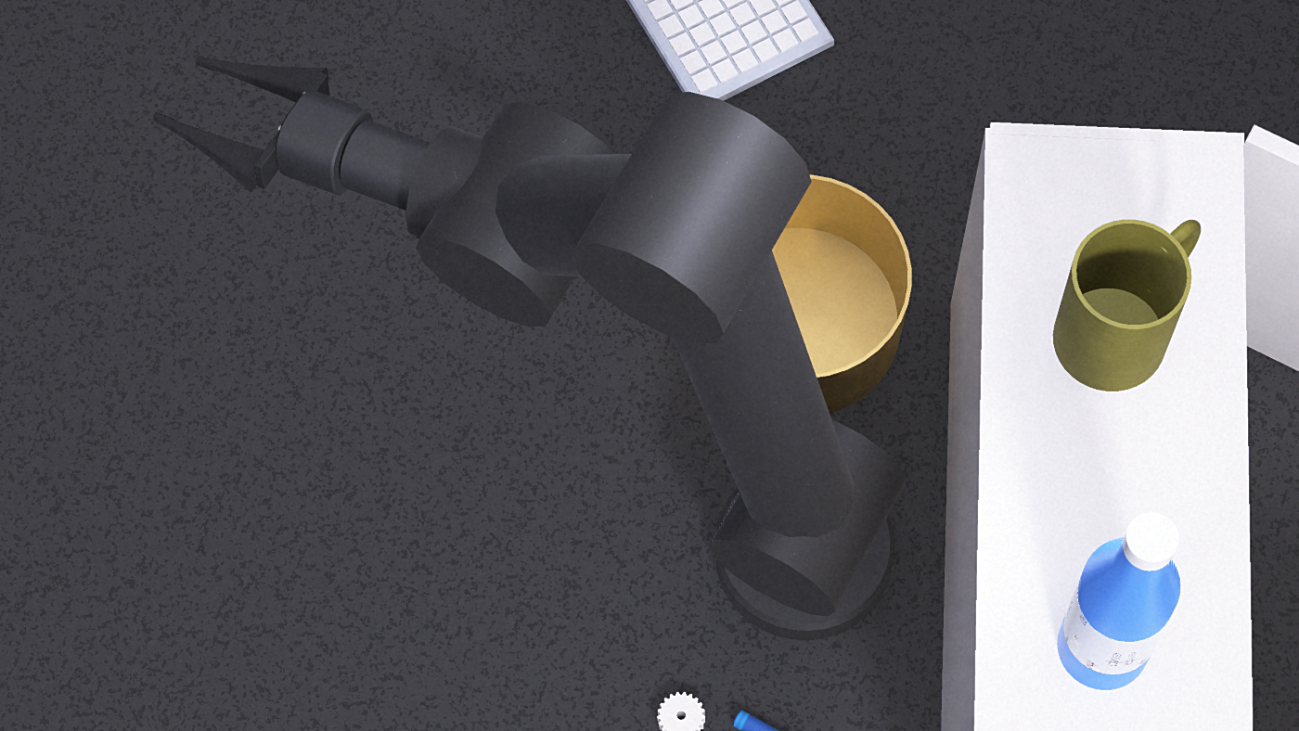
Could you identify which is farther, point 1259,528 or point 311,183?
point 1259,528

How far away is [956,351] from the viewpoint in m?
2.26

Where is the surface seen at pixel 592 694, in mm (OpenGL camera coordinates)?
(-43, -250, -2248)

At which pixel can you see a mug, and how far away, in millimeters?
(1127, 292), 2007 millimeters

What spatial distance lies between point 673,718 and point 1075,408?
43.3cm

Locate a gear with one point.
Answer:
(679, 709)

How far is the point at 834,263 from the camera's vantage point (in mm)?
2368

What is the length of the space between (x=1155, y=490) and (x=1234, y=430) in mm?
69

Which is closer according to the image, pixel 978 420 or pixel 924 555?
pixel 978 420

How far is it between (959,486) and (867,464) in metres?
0.07

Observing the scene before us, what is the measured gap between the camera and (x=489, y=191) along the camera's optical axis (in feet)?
6.44

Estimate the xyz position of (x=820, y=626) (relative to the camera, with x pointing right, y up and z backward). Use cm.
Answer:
(12.9, -19.7, -223.0)

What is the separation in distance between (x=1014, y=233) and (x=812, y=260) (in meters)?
0.36

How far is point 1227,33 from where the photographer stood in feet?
8.00

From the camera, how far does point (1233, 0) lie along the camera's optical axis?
96.47 inches

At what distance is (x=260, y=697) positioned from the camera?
225.3 cm

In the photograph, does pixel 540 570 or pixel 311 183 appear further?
pixel 540 570

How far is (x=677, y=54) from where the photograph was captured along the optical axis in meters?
2.42

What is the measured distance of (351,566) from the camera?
90.11 inches
